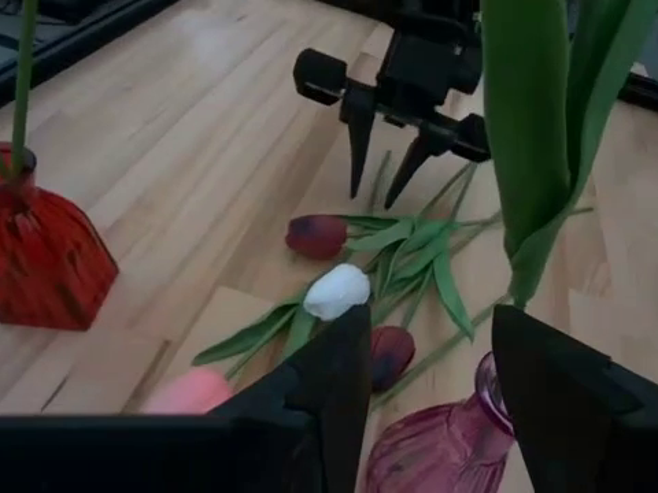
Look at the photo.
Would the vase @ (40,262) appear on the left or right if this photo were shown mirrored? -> right
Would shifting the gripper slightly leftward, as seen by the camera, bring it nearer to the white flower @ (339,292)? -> yes
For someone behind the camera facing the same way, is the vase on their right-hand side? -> no
